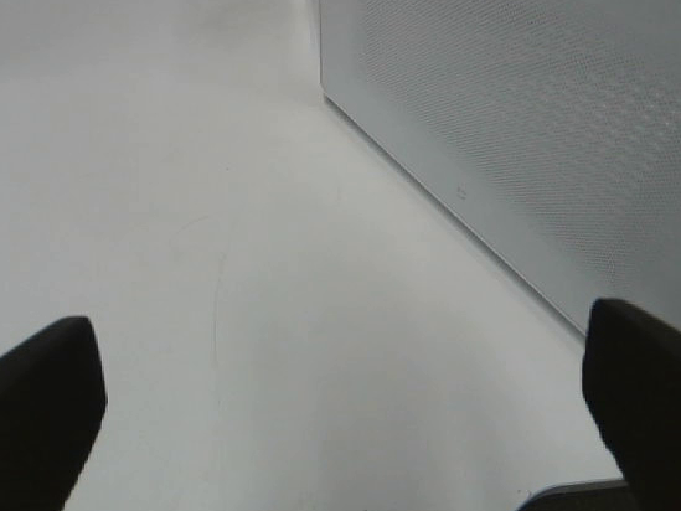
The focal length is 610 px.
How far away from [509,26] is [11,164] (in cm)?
39.9

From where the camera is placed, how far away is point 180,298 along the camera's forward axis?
42.0 cm

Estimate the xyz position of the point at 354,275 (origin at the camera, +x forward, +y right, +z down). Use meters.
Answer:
(0.431, 0.010, 0.014)

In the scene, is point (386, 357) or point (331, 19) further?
point (331, 19)

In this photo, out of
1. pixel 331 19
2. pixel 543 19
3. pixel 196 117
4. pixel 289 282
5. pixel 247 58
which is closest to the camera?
pixel 543 19

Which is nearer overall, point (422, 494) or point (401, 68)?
point (422, 494)

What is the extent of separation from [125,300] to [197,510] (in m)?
0.148

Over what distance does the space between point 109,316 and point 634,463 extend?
0.365 metres

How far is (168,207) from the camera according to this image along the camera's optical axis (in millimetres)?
467

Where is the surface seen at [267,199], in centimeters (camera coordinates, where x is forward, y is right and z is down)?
(47.3, -5.7, -4.4)

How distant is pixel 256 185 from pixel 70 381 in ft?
1.245

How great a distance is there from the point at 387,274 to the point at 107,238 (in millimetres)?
206

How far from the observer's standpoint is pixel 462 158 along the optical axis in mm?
409

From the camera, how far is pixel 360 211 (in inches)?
18.31

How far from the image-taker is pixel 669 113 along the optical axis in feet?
0.870

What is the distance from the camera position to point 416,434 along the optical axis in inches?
14.40

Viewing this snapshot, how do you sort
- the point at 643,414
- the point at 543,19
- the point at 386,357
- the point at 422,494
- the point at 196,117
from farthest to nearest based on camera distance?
1. the point at 196,117
2. the point at 386,357
3. the point at 422,494
4. the point at 543,19
5. the point at 643,414

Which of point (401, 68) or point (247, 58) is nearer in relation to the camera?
point (401, 68)

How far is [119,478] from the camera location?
0.352 meters

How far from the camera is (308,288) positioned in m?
0.425

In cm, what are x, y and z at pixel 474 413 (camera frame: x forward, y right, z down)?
(37.3, 8.0, 9.4)

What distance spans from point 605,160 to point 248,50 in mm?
386

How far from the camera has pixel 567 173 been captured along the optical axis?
334mm
